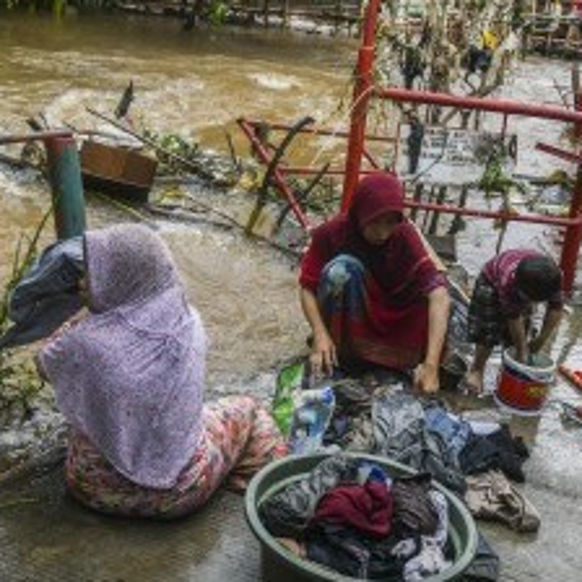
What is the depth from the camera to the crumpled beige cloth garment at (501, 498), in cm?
343.2
